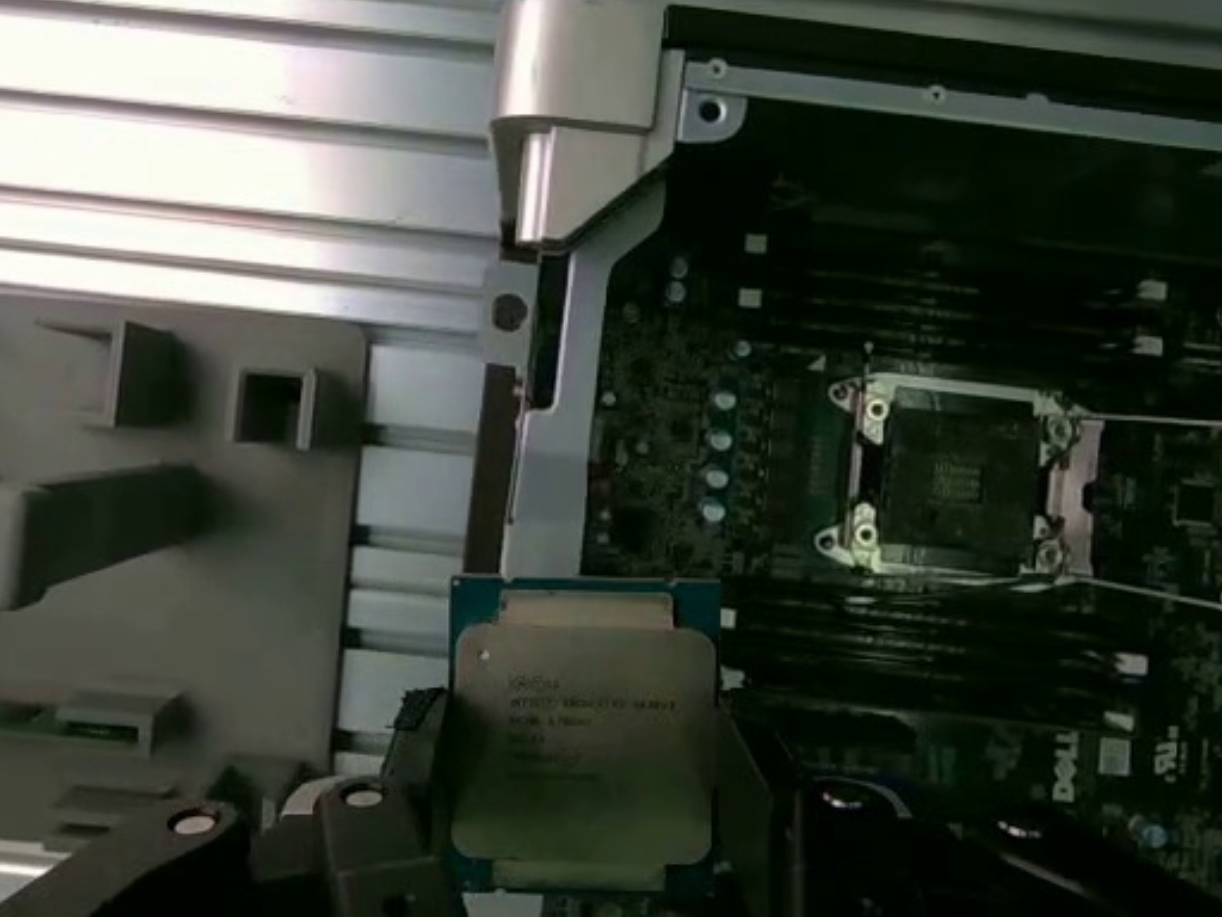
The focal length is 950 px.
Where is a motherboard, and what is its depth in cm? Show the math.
Position in the image: (977, 476)
Opposite edges: (914, 781), (1022, 248)
Span in the image = √((1022 - 914)² + (781 - 248)²) = 544 px
Actual span ≈ 20.4 cm
Depth = focal length × actual span / span in the image = 950 × 20.4 / 544 = 35.6 cm
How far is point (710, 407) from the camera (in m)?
0.36
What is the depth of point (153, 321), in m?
0.37
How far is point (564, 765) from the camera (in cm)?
15.2
